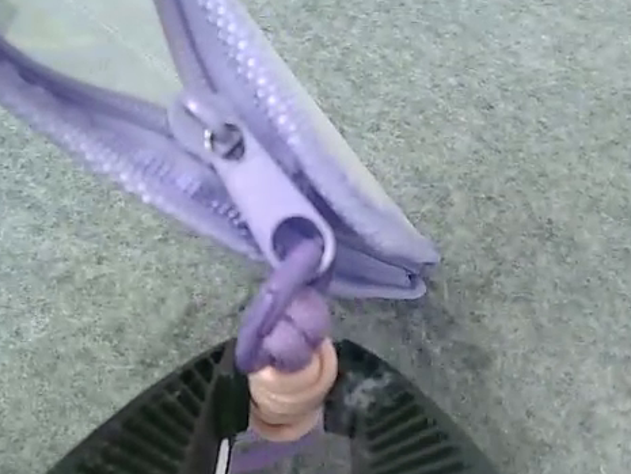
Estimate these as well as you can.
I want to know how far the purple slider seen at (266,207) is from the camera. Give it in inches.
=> 3.9 inches
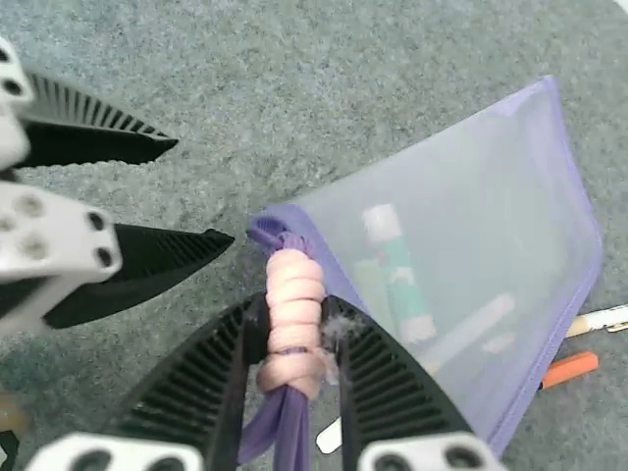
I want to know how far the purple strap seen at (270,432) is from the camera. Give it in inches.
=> 4.4 inches
